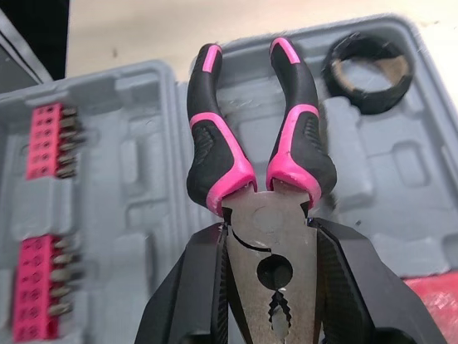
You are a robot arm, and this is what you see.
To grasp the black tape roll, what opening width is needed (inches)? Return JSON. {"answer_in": 1.7}
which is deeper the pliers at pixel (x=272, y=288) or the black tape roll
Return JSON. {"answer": "black tape roll"}
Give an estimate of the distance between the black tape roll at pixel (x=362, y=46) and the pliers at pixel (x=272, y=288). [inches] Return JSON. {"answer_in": 6.0}
